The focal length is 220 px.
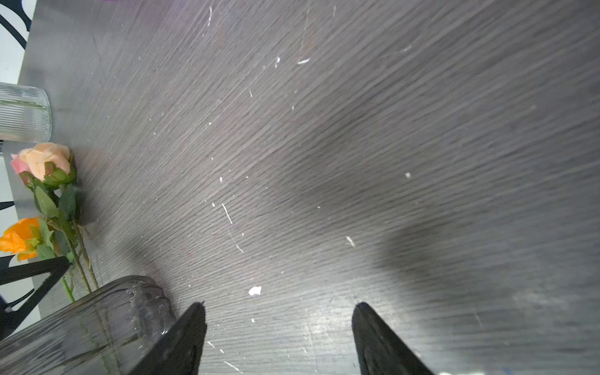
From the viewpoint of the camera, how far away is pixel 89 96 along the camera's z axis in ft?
0.87

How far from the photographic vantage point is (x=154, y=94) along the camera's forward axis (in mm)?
198

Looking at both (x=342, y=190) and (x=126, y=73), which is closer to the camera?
(x=342, y=190)

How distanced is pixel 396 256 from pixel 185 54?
0.676 feet

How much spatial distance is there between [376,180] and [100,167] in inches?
13.12

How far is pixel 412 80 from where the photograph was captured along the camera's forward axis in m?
0.11

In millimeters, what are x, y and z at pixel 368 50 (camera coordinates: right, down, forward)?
(33, -64, 113)

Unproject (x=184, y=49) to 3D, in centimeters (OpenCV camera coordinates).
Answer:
(-9.7, -10.8, 17.5)

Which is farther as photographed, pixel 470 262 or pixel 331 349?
pixel 331 349

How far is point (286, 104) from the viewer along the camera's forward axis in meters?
0.14

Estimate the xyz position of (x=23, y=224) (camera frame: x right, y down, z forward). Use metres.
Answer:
(-0.438, 0.054, 0.309)

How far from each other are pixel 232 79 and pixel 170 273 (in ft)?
0.59

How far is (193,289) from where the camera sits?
19.2 cm

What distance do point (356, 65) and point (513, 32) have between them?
5.8 centimetres

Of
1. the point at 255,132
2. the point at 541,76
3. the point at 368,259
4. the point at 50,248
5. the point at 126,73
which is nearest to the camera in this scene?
the point at 541,76

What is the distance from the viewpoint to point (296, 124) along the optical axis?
0.13 m

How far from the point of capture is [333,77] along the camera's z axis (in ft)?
0.40

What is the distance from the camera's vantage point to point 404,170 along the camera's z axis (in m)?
0.11

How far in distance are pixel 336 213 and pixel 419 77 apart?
7.2 cm

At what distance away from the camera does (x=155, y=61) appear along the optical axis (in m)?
0.19

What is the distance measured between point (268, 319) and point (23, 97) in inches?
19.68

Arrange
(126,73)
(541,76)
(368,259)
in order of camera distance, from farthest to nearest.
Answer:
(126,73), (368,259), (541,76)

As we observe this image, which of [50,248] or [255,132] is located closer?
[255,132]
